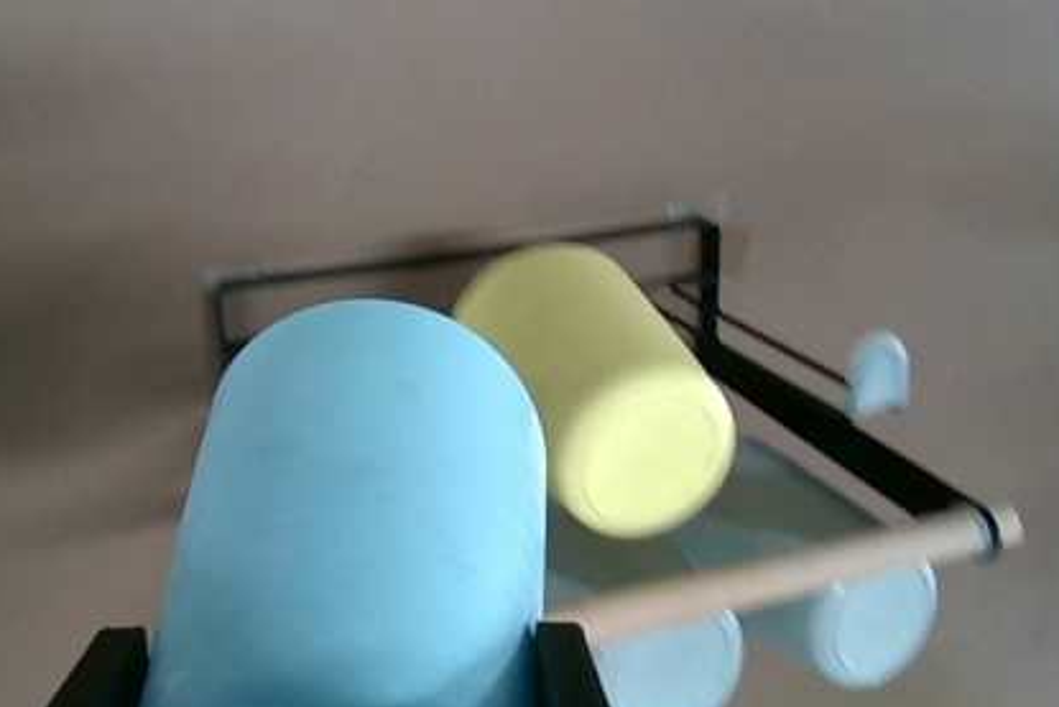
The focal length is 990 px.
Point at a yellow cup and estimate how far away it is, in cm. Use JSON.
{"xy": [636, 417], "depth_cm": 28.6}
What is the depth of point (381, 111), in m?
0.400
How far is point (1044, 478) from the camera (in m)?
0.591
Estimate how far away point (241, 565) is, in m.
0.136
